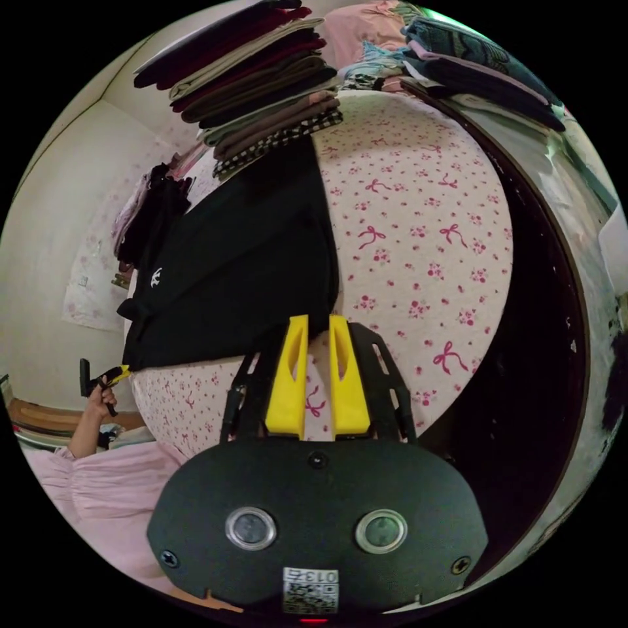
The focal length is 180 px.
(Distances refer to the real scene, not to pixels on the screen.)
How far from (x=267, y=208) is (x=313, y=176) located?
10.8 cm

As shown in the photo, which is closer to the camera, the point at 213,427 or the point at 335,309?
the point at 335,309

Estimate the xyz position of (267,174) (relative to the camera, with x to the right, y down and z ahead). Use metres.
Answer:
(-0.112, -0.336, 0.344)

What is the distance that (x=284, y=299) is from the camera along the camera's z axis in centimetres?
24.8

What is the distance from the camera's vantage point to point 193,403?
300 millimetres

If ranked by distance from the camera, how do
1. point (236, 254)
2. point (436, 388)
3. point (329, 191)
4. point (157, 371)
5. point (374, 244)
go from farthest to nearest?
1. point (157, 371)
2. point (236, 254)
3. point (329, 191)
4. point (374, 244)
5. point (436, 388)

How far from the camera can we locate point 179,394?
0.32 meters

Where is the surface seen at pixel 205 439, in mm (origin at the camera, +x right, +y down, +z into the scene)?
(-214, 236, 272)

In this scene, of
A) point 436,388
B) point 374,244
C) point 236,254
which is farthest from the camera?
point 236,254

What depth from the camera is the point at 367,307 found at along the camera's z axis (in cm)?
20.8

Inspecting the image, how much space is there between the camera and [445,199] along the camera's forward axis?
189mm

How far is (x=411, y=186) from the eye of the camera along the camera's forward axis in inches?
8.37

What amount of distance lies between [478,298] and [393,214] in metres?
0.16

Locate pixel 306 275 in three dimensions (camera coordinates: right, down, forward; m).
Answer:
(-0.012, -0.059, 0.243)

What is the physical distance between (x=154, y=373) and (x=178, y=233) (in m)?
0.44

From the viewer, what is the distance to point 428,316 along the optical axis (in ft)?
0.59

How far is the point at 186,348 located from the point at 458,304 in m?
0.46

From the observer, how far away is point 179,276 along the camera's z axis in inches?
15.61

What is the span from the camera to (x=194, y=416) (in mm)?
294

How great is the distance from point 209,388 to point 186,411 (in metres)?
0.11

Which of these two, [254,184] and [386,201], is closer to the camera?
[386,201]

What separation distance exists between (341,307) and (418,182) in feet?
0.77

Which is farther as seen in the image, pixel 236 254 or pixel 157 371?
pixel 157 371
